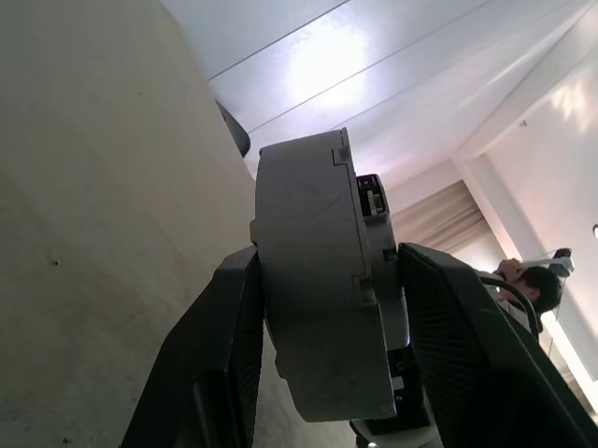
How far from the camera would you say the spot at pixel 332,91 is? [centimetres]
123.6 centimetres or so.
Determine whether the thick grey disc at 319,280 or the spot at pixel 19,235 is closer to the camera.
The thick grey disc at 319,280, it seems.
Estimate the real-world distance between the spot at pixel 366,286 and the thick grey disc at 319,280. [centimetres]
Just about 1.1 centimetres.
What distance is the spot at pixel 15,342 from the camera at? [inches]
4.9 inches.
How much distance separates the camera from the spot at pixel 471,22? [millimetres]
Its depth is about 1209 millimetres.
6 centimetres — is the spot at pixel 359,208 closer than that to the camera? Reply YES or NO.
NO.
